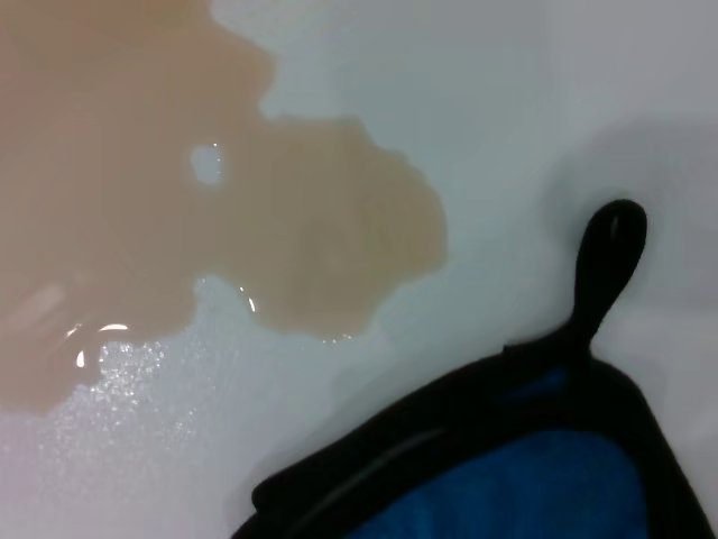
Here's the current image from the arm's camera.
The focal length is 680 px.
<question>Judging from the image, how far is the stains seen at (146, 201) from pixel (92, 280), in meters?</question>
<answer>0.027 meters</answer>
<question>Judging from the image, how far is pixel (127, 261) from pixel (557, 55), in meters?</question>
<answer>0.137 meters</answer>
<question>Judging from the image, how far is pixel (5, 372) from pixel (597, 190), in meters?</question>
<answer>0.177 meters</answer>
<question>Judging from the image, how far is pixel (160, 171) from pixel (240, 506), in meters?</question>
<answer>0.098 meters</answer>
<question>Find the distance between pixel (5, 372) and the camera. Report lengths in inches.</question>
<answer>7.5 inches</answer>
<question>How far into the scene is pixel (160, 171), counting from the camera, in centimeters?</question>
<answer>19.4 centimeters</answer>
